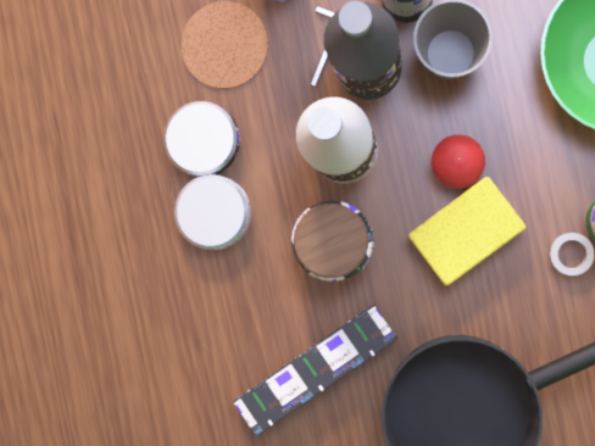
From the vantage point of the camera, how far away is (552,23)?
138.1 cm

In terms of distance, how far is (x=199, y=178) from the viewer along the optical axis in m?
1.43

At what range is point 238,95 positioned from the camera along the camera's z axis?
146.3 centimetres

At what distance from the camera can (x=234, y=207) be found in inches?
56.08

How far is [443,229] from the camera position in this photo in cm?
139.5

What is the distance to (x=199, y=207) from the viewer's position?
1.43 metres

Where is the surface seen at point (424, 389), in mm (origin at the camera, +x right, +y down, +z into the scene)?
(145, 189, 1428)

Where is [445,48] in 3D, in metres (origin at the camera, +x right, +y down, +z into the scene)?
(0.170, -0.200, 1.437)

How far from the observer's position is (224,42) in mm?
1462

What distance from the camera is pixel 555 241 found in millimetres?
1404

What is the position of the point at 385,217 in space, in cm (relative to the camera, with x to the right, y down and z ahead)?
(10.2, -0.6, 144.2)

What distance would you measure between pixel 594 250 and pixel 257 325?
0.39m

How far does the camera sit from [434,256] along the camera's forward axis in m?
1.40
